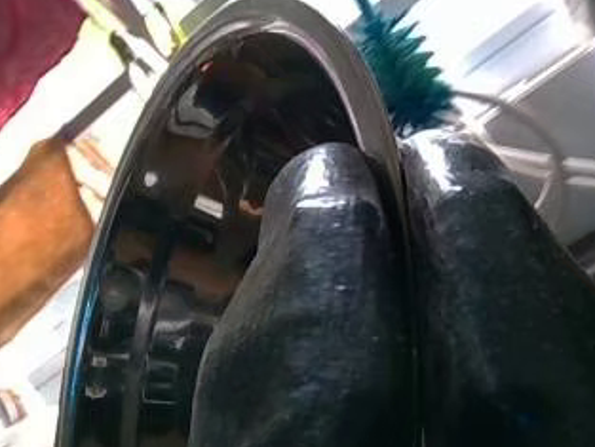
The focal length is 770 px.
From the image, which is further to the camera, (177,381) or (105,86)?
(105,86)

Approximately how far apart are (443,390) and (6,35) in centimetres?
73.4

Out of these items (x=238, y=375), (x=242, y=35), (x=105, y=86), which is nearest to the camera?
(x=238, y=375)

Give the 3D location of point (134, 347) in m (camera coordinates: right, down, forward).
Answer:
(-0.045, 0.033, 0.210)

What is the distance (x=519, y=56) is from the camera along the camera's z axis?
0.601 m

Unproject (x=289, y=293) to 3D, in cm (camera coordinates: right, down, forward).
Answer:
(-0.1, 0.6, 6.5)

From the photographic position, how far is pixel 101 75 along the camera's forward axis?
68.9 centimetres

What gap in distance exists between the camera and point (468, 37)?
60.3cm

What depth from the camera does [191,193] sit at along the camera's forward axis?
0.200 meters

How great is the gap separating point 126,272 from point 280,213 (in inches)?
5.48

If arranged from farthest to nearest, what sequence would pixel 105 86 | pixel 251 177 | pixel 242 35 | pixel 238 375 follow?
pixel 105 86 → pixel 251 177 → pixel 242 35 → pixel 238 375

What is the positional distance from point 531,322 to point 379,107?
0.048m

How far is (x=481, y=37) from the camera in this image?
0.601 metres

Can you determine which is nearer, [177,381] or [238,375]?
[238,375]

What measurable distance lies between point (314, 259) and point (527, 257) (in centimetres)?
1.9

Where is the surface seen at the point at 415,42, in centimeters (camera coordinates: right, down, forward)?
(6.8, -10.5, 42.9)

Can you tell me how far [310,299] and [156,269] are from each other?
15.0 centimetres

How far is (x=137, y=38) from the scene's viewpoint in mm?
652

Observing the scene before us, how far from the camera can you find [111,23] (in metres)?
0.662

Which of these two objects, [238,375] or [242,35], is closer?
[238,375]

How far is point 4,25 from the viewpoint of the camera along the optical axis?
0.710 m

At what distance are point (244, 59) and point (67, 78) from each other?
1.944 feet

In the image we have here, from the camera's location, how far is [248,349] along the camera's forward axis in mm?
62
